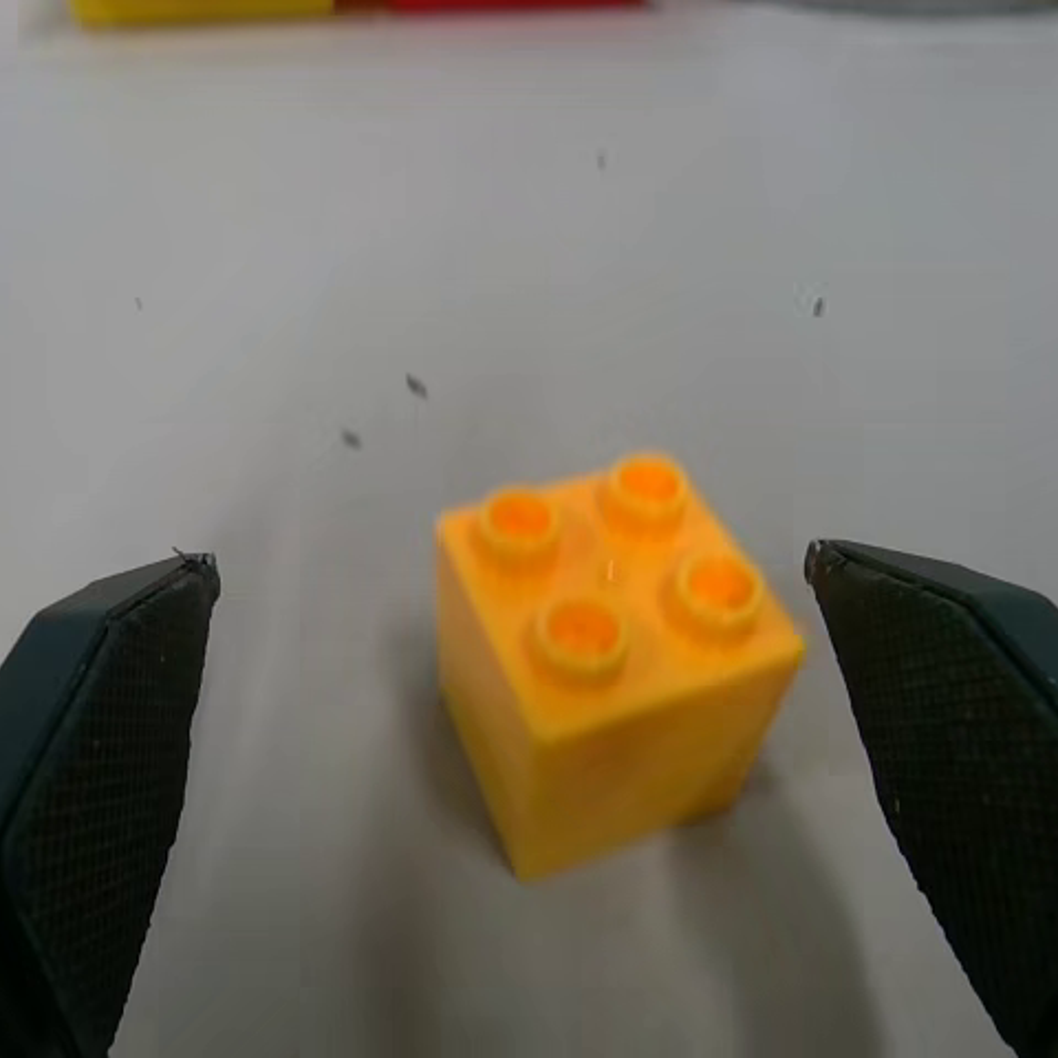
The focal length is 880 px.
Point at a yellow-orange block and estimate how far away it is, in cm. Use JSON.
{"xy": [620, 651], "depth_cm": 8.8}
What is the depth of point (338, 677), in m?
0.126
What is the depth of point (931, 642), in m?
0.077
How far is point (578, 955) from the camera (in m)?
0.102
